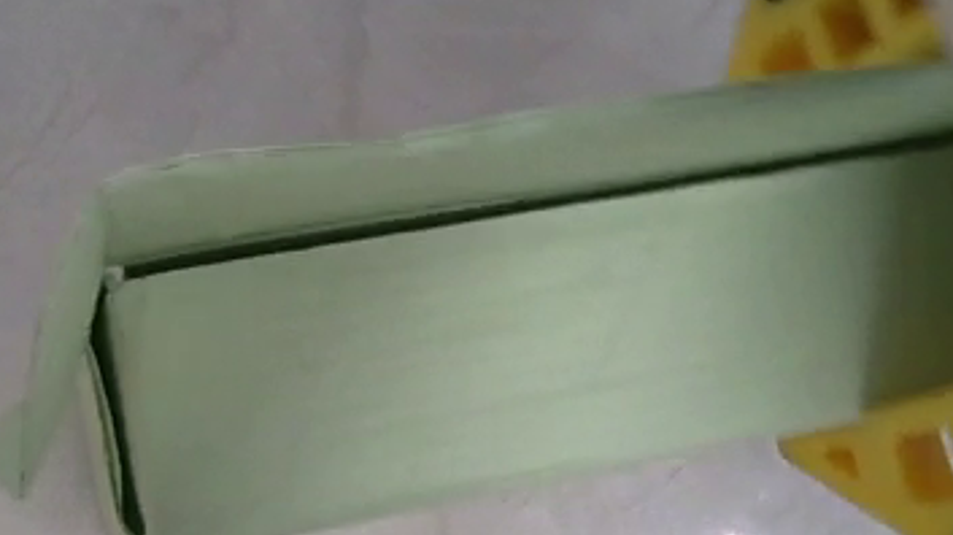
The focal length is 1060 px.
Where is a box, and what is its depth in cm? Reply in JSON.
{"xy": [557, 322], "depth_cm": 14.4}
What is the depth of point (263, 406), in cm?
13.3
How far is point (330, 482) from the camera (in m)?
0.135
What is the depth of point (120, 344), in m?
0.129
